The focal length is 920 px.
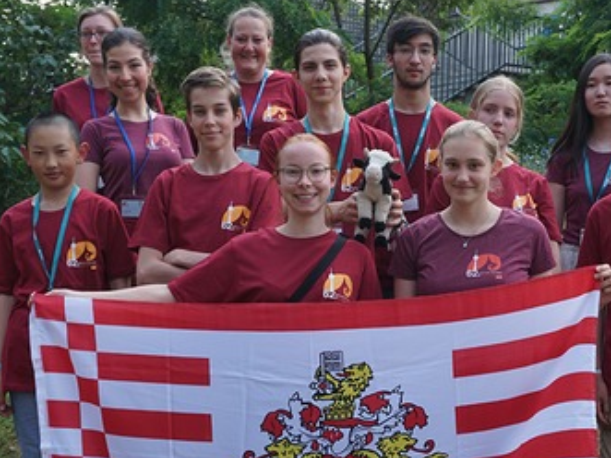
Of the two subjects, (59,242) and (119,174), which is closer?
(59,242)

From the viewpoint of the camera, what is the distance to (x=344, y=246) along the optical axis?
3256 millimetres

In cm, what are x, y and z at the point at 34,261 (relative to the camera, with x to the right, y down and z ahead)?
(-110, 14, 382)

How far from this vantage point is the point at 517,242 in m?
3.28

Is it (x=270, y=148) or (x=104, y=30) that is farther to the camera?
(x=104, y=30)

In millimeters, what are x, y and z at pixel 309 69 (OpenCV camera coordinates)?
(21, -702, 4114)

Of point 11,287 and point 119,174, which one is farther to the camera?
point 119,174

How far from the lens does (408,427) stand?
121 inches

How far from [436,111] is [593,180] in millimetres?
824

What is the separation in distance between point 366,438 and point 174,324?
0.78 meters

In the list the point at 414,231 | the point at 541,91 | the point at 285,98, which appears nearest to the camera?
the point at 414,231

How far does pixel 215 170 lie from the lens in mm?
3830

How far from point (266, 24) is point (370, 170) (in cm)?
186

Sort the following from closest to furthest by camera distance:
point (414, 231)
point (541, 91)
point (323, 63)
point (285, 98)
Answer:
point (414, 231) → point (323, 63) → point (285, 98) → point (541, 91)

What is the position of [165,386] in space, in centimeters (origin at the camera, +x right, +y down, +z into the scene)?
(-49, 55, 321)

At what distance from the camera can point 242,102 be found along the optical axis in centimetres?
486

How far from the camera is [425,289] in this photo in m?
3.28

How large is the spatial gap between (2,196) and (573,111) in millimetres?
12863

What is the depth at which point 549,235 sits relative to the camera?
3.64 meters

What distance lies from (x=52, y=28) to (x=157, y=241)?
1036 centimetres

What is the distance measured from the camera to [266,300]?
322 cm

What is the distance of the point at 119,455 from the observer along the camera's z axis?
323 cm

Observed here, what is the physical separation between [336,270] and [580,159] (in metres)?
1.80
